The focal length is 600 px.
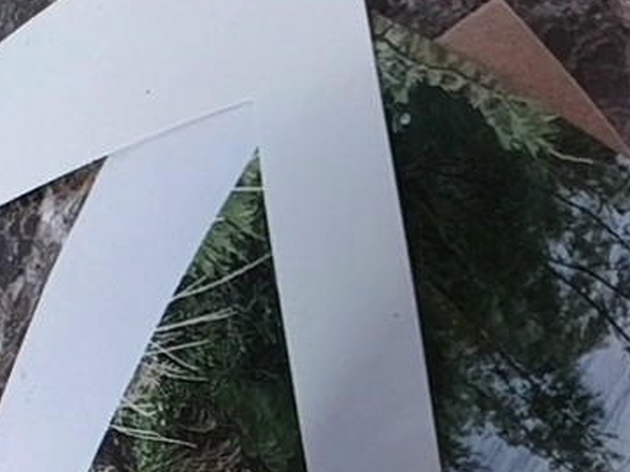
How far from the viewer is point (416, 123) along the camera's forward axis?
10.1 centimetres

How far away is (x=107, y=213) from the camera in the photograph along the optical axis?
131mm

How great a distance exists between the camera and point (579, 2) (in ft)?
0.311

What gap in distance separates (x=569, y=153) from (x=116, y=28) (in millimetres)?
107

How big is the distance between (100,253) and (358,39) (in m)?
0.072

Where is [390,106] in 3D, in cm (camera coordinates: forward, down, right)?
(10.3, -2.3, 1.3)

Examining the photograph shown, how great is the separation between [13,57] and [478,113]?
0.131m

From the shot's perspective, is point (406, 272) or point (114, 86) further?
point (114, 86)

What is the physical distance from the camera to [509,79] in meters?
0.094

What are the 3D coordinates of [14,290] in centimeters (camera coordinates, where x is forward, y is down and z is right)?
(15.0, 1.3, -8.2)

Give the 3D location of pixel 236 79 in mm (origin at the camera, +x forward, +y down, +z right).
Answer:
(118, -31, -16)

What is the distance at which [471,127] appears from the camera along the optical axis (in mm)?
97

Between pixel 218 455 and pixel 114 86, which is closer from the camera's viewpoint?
pixel 218 455

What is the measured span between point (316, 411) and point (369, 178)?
4.3 cm

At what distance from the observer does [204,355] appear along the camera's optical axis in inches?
4.56

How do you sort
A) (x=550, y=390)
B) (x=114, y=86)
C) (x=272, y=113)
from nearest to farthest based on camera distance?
(x=550, y=390), (x=272, y=113), (x=114, y=86)

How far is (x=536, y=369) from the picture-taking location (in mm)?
90

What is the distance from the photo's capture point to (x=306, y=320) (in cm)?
10.7

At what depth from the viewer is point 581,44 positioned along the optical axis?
94 mm

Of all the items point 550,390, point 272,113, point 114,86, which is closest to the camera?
point 550,390

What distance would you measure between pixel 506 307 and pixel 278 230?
4.3 centimetres

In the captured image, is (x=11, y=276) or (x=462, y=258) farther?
(x=11, y=276)

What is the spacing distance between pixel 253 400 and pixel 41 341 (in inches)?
2.49
